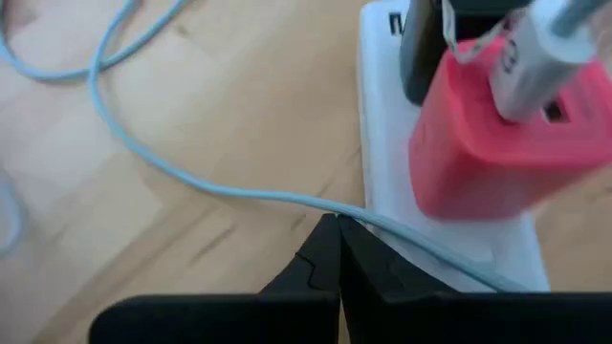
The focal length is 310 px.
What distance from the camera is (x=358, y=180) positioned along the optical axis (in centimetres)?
15.2

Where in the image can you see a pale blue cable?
(191,177)

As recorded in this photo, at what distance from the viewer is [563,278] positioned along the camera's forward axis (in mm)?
128

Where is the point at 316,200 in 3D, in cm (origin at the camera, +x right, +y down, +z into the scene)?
(0.3, 1.2, 14.3)

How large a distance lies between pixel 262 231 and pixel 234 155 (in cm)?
4.4

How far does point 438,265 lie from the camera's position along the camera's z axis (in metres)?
0.106

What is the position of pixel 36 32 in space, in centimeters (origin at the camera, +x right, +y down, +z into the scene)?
(-18.7, -9.8, 21.1)

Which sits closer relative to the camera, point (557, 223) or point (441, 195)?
point (441, 195)

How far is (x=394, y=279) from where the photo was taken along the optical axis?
6.2 cm

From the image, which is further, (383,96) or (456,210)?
(383,96)

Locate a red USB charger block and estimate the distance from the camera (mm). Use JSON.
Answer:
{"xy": [497, 143], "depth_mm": 77}

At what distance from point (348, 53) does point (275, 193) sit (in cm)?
9.3

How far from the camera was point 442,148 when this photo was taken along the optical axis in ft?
0.290

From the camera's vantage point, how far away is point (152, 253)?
0.493ft

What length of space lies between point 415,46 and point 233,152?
100 millimetres

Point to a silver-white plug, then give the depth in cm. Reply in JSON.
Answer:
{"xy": [540, 53], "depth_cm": 6.0}

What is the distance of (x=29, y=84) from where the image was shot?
0.644ft

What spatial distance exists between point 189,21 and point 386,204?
175 mm

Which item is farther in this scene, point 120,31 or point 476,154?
point 120,31

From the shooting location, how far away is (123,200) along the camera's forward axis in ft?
0.530
